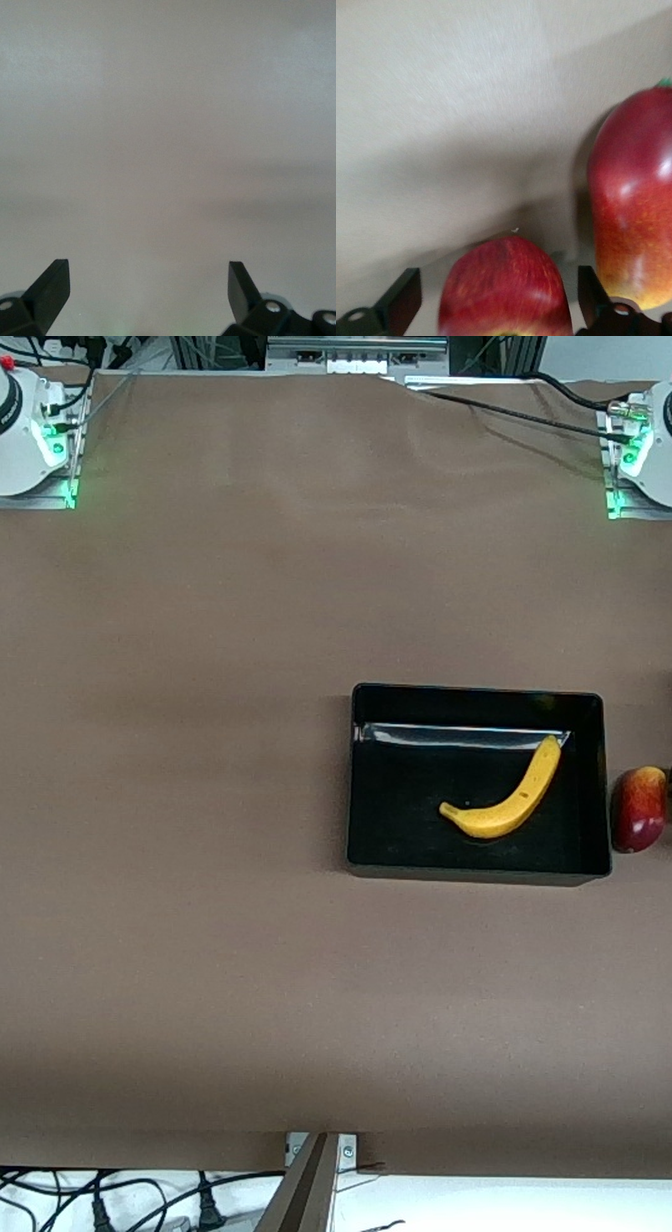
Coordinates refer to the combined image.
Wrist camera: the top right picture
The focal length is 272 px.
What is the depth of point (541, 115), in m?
0.161
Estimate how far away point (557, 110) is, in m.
0.161
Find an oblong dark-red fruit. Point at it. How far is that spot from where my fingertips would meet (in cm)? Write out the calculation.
Where the fingertips would meet: at (501, 273), depth ~ 16.4 cm
Oblong dark-red fruit: at (656, 196), depth ~ 12.0 cm
Ahead = object depth - fingertip depth = 12.0 - 16.4 = -4.4 cm
Right of the fingertips ~ 7.2 cm
Down from the fingertips ~ -5.1 cm
Straight-line distance = sqrt(ahead**2 + right**2 + down**2) = sqrt((-4.4)**2 + 7.2**2 + (-5.1)**2) = 9.9 cm
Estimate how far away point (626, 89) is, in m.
0.163
